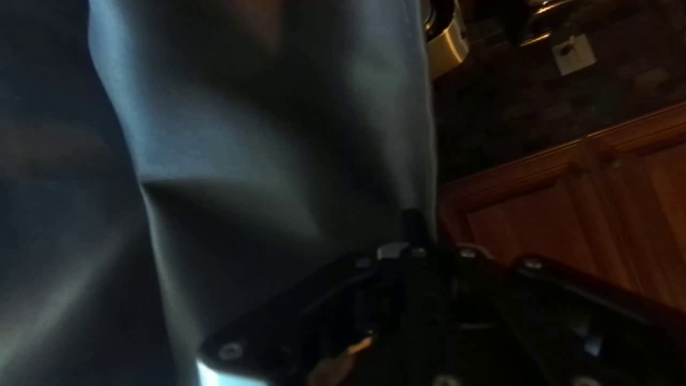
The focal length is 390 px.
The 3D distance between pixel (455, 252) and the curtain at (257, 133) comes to 10cm.
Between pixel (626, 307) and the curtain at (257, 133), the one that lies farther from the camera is the curtain at (257, 133).
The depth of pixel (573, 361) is 7cm.
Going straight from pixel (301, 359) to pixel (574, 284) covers 8cm.
